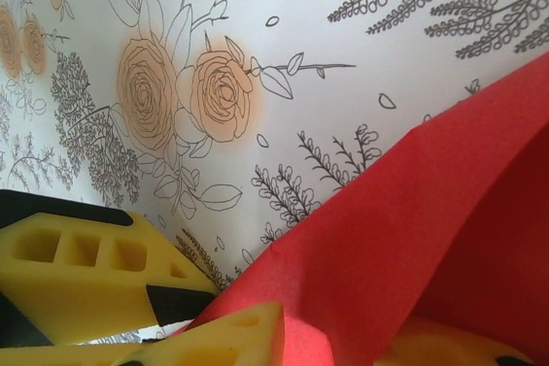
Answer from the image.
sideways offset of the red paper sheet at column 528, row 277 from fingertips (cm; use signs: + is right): 3.5
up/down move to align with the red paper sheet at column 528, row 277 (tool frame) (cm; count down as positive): -2.8
